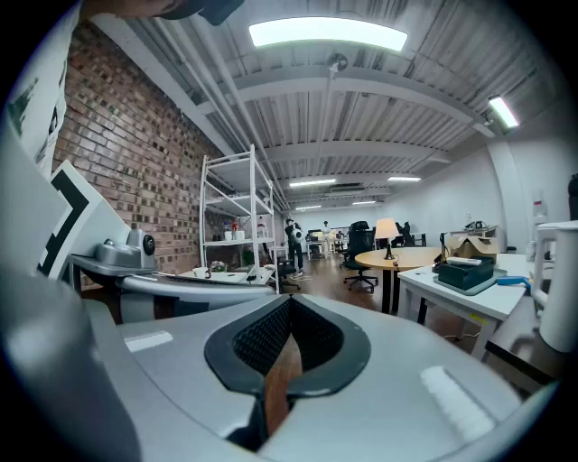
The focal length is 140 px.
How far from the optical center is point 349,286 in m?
2.196

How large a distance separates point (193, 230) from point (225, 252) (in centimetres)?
63.1

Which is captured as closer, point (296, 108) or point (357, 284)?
point (296, 108)

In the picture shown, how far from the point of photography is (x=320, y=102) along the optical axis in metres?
1.633

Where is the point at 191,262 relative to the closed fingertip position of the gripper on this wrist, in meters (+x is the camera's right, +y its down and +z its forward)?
(-0.968, 0.294, 1.023)

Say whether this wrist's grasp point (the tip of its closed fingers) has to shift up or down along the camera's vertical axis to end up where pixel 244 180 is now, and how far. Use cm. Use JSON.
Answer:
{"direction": "up", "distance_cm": 71.1}

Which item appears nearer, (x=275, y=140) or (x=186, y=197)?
(x=186, y=197)

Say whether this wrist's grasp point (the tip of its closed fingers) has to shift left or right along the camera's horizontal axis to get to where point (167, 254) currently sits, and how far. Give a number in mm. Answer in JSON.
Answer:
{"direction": "left", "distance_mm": 1001}

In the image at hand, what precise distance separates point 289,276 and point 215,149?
3.189 m

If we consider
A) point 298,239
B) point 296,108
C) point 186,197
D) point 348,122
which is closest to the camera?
point 186,197

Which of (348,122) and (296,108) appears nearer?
(296,108)

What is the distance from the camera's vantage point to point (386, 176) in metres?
4.141

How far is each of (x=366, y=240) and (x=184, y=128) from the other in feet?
10.649

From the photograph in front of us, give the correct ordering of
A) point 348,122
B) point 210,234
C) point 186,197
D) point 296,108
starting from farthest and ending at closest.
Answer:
point 348,122 > point 296,108 > point 210,234 > point 186,197

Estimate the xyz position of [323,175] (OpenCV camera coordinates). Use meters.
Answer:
(1.114, -1.735, 4.360)

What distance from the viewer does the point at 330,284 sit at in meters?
2.611

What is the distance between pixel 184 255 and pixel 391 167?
565.0 centimetres

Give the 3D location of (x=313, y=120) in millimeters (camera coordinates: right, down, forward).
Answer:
(408, -1887, 2029)

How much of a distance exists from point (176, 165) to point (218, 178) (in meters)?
0.632

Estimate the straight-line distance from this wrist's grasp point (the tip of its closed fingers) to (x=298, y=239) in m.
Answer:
3.744

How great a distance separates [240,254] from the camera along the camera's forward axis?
2.202 meters

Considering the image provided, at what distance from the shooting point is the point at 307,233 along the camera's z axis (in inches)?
216.02

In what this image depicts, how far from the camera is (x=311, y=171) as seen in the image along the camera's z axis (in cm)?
411.0

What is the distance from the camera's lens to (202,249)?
1.215 metres

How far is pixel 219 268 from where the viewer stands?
1.349 metres

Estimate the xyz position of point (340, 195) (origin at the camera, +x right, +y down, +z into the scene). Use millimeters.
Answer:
(1922, -1205, 4959)

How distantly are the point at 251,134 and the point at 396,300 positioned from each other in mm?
3483
